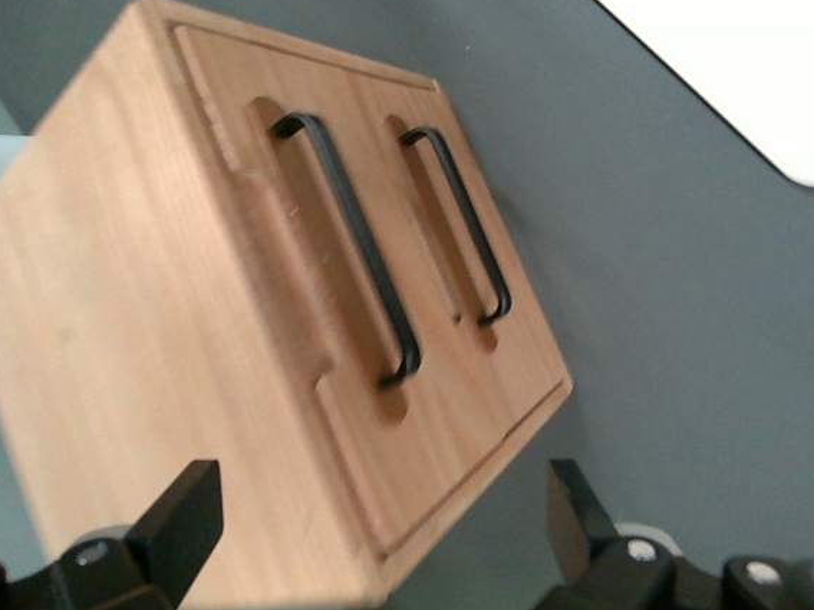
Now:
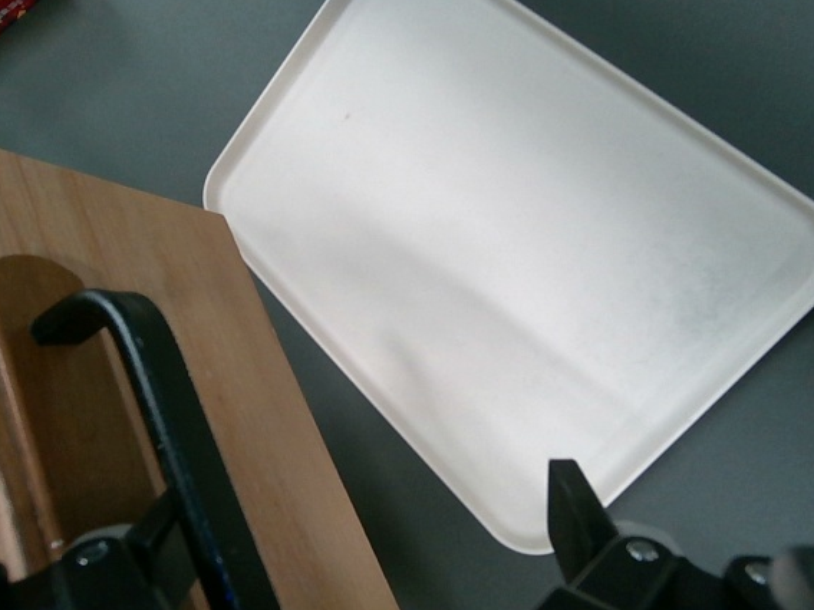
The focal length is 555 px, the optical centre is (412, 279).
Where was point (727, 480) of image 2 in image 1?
out of view
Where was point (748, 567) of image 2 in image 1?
on the gripper
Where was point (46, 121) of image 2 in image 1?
out of view
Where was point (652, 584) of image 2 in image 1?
on the gripper
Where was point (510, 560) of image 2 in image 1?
[794, 198]
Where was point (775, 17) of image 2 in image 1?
out of view
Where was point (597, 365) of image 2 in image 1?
out of view
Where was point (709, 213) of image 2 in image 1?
out of view
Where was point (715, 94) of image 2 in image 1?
out of view
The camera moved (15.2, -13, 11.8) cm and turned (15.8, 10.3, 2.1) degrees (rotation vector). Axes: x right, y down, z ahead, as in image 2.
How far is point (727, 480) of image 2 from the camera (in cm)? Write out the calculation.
Match in image 1: out of view, so can't triangulate
Depth ≈ 31.4 cm
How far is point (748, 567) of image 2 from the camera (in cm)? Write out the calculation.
Match in image 1: it moves with the camera, so can't triangulate
Depth ≈ 9.2 cm
